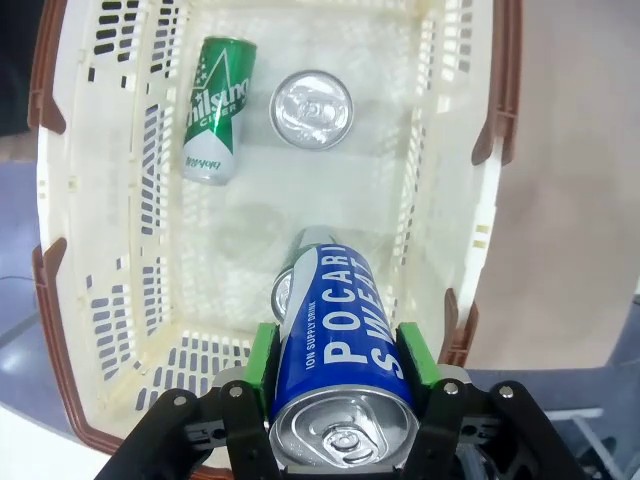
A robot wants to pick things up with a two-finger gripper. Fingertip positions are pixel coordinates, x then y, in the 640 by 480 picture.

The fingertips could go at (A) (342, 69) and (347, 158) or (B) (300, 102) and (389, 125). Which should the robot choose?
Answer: A

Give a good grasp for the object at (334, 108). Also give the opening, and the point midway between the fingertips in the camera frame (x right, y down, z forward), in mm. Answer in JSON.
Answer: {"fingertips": [[268, 140], [360, 89]], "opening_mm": 74, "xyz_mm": [-3, -91, 239]}

